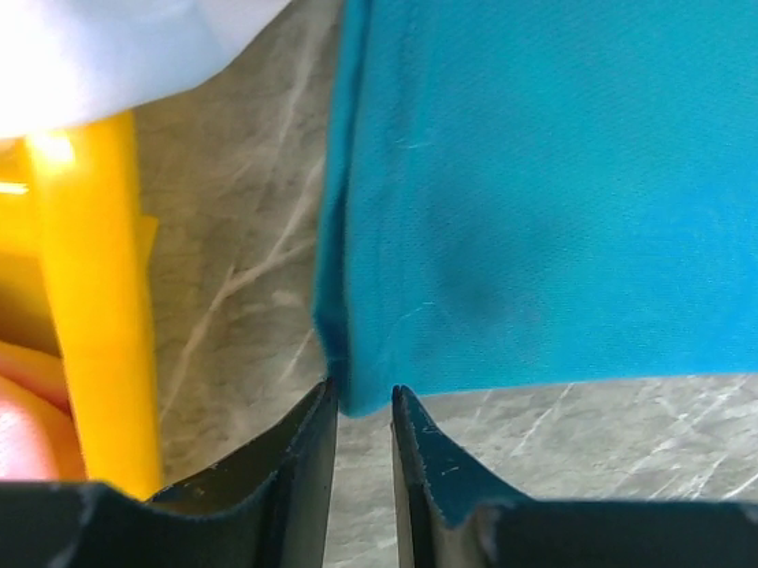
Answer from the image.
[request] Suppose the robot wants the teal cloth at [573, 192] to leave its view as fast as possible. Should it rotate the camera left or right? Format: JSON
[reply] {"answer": "left"}
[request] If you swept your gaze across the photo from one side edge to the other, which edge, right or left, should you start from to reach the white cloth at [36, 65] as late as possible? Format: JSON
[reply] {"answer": "right"}
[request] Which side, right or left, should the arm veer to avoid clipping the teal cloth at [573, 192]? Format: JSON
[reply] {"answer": "left"}
